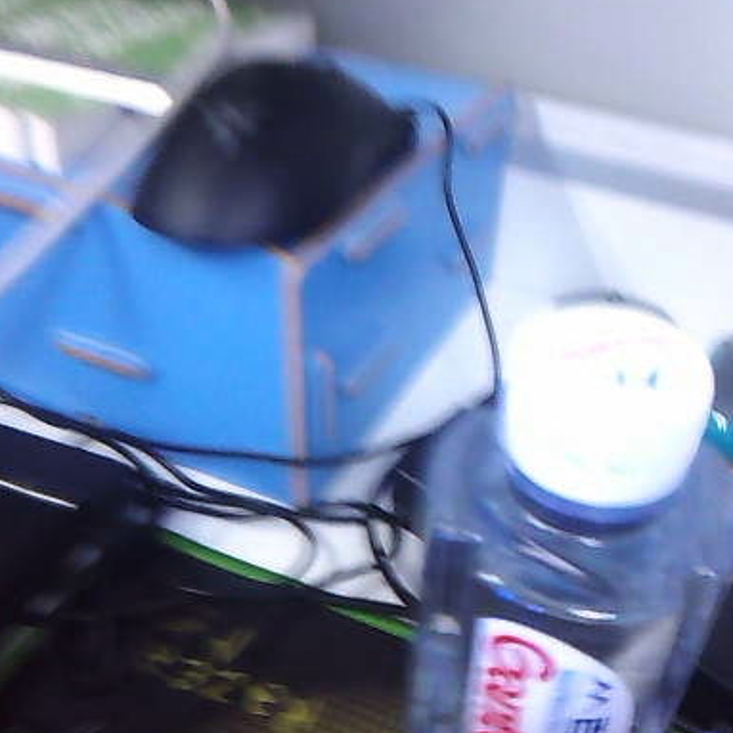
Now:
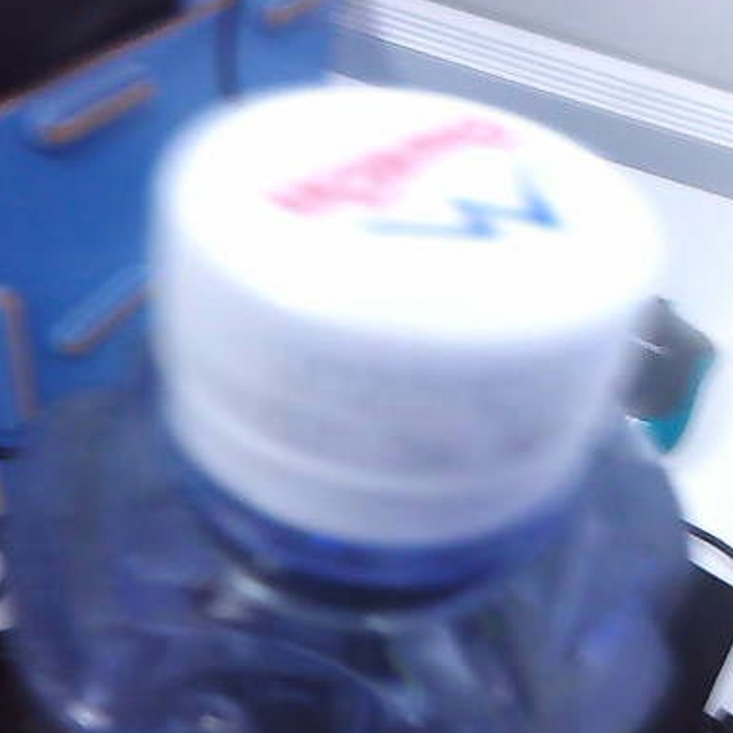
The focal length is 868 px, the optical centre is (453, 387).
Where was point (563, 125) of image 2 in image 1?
[696, 198]
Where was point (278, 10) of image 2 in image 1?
[477, 140]
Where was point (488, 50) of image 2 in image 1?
[633, 144]
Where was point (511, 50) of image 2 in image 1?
[652, 143]
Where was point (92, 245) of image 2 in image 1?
[367, 321]
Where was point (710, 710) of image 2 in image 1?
out of view
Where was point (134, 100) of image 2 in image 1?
[393, 220]
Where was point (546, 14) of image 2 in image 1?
[679, 113]
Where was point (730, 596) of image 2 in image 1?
out of view
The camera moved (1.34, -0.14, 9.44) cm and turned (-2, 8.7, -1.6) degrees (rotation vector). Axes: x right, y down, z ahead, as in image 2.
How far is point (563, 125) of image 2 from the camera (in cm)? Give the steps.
In image 1: (696, 198)
Lens distortion: small
Corrected for the turn = (696, 198) rotated by (2, -8.7, 1.6) degrees = (565, 177)
Shift in y = 177 − 125 = 52 px
Pixels from centre = 177 − 387 = -210 px
Depth = (focal length × move down − pixels from centre × move ahead) / shift = (868 × (-0.14) − (-210) × 9.44) / 52 = (-121.52 − (-1982.4)) / 52 = 1860.88 / 52 = 35.8 cm
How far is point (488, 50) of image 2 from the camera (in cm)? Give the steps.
In image 1: (633, 144)
Lens distortion: small
Corrected for the turn = (633, 144) rotated by (2, -8.7, 1.6) degrees = (507, 119)
Shift in y = 119 − 50 = 69 px
Pixels from centre = 119 − 387 = -268 px
Depth = (focal length × move down − pixels from centre × move ahead) / shift = (868 × (-0.14) − (-268) × 9.44) / 69 = (-121.52 − (-2529.92)) / 69 = 2408.4 / 69 = 34.9 cm
